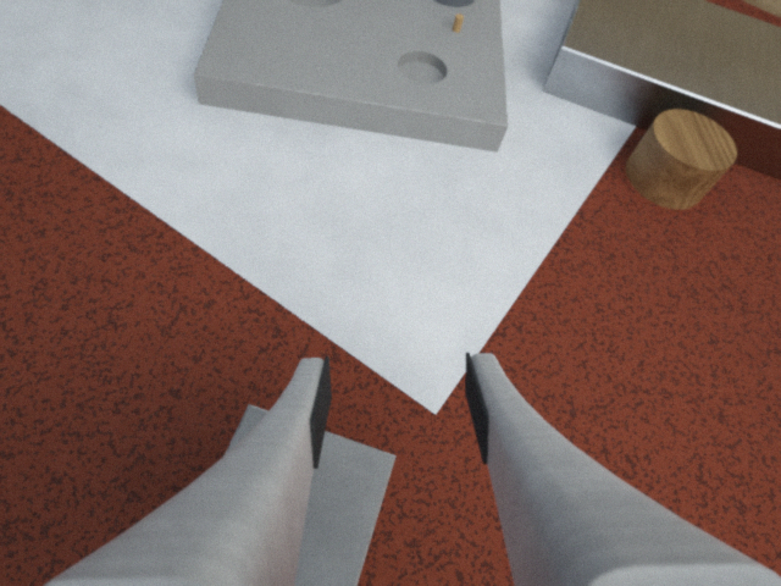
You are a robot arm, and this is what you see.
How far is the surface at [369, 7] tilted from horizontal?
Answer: 0°
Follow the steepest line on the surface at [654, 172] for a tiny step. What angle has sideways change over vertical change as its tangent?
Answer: 0°
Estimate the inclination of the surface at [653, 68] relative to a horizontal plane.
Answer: 0°
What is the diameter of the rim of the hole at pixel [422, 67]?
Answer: 2.5 centimeters
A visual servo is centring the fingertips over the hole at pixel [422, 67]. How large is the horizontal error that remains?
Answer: 18.8 centimeters
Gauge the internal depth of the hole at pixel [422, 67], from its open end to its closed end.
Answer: 0.6 centimeters
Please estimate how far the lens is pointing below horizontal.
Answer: 57°
